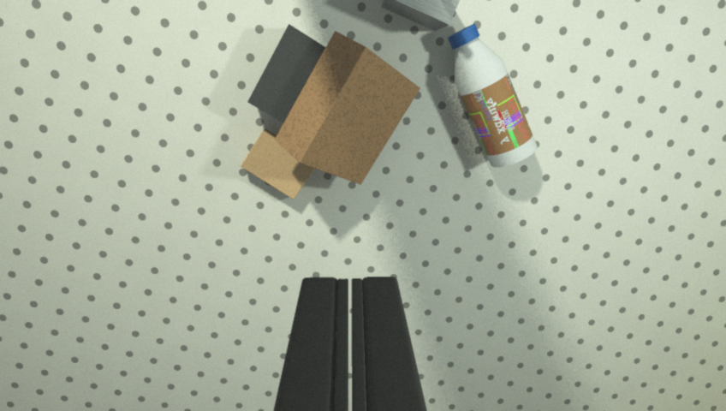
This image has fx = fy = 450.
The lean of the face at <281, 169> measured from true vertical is 90°.
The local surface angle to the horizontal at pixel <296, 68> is 0°.
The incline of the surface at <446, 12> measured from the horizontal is 0°.
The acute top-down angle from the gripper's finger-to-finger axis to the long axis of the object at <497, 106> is 62°.
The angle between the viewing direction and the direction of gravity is 17°.
